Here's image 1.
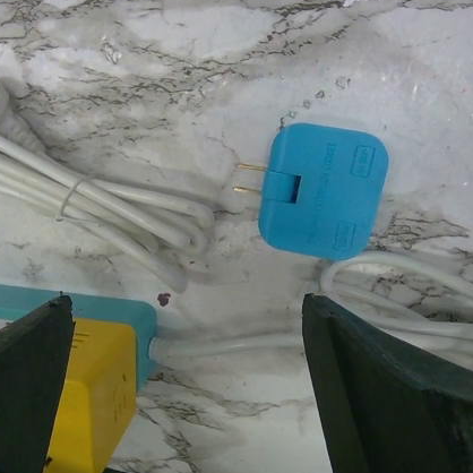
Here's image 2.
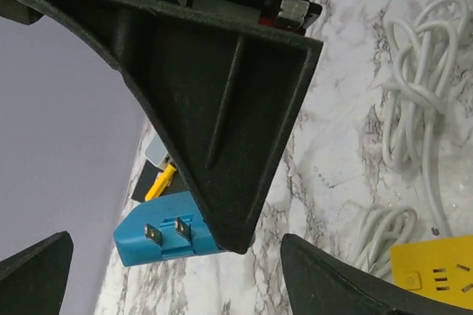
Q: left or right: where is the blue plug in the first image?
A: right
